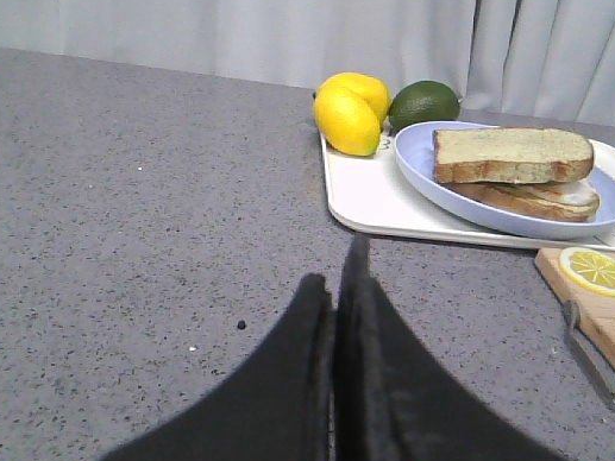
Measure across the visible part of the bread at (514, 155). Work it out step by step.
Actual span: about 13.7 cm
Opposite edges: (434, 155), (592, 155)
Span in pixels = 592 - 434 = 158 px
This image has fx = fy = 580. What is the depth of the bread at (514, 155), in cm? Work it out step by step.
Distance = focal length * actual span / span in pixels = 580 * 13.7 / 158 = 50.3 cm
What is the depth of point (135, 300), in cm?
36.3
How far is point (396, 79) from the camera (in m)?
0.808
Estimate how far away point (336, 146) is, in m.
0.598
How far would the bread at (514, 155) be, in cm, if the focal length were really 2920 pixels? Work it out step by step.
Distance = focal length * actual span / span in pixels = 2920 * 13.7 / 158 = 253.2 cm
